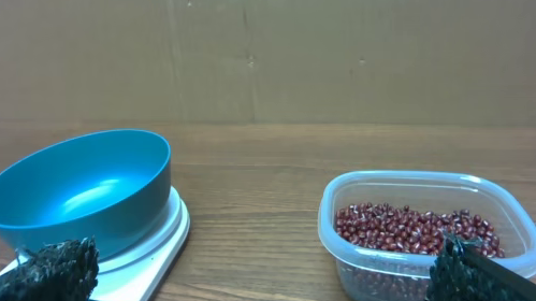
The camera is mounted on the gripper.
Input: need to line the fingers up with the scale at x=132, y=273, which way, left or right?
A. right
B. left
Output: B
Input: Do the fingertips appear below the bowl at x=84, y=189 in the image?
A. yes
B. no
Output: A
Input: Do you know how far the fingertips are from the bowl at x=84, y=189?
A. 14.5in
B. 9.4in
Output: A
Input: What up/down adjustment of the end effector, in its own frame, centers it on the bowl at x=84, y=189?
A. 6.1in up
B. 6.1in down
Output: B
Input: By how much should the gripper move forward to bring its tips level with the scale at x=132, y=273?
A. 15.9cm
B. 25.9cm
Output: A
